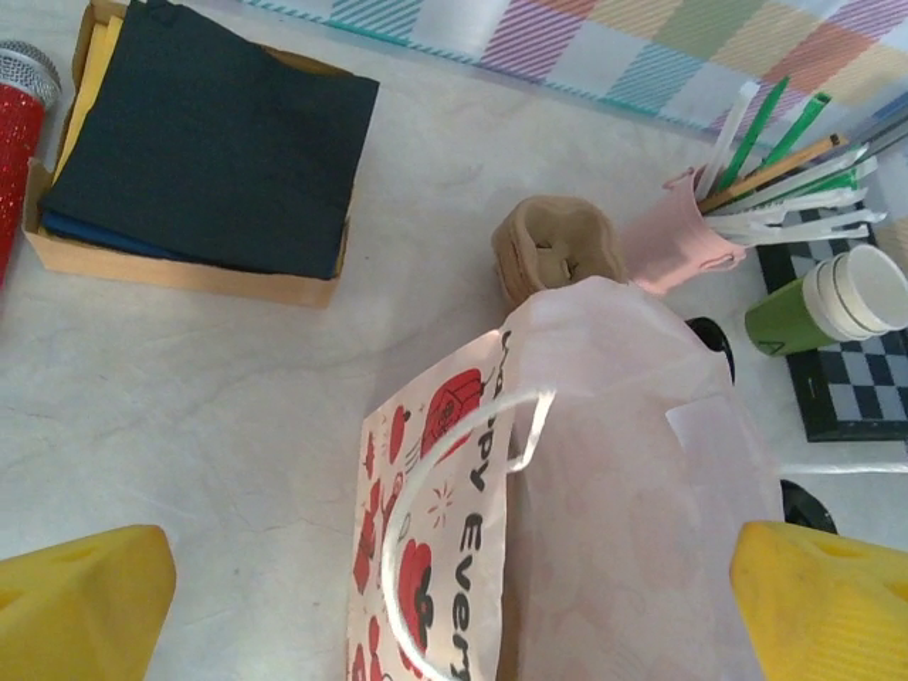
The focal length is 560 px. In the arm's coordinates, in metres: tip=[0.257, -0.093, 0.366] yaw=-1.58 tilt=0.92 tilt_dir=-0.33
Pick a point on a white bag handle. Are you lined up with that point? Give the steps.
White bag handle: pixel (477, 417)
Spot straight below the gripper: (256, 570)
Gap right in the picture ≈ 0.057 m
Gap up in the picture ≈ 0.055 m
Picture right, in the arm's axes = (cos(yaw), sin(yaw)) = (cos(-1.58), sin(-1.58)) = (-0.009, -1.000)
Picture up, in the arm's axes = (-sin(yaw), cos(yaw)) = (1.000, -0.009)
Move = gap right * picture right + gap up * picture up = 0.057 * (-0.009, -1.000) + 0.055 * (1.000, -0.009) = (0.054, -0.057) m
Target = tip + move = (0.257, -0.093) + (0.054, -0.057) = (0.311, -0.150) m
Distance to move = sqrt(0.054^2 + (-0.057)^2) = 0.079 m
Lined up (within 0.02 m)? 0.079 >= 0.02, so no
